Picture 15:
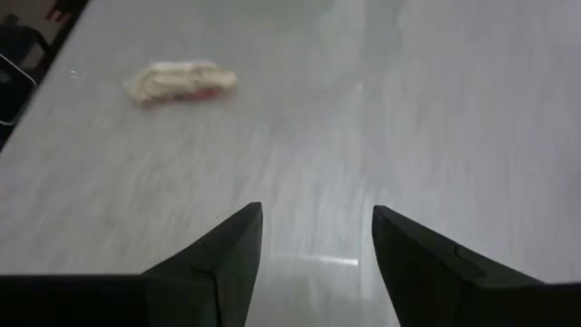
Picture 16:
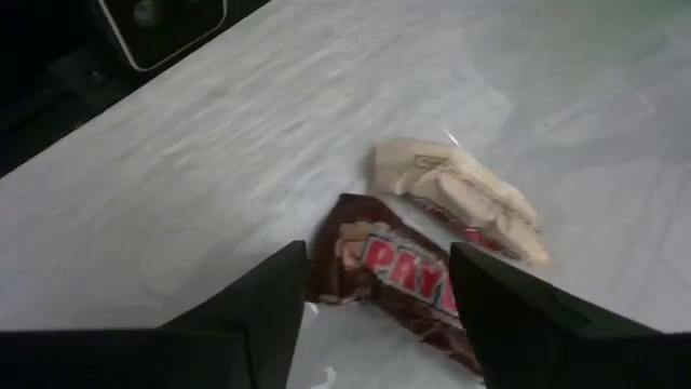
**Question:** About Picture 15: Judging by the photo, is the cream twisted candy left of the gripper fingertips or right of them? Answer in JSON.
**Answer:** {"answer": "left"}

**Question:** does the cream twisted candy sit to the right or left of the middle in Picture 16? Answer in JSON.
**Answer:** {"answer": "right"}

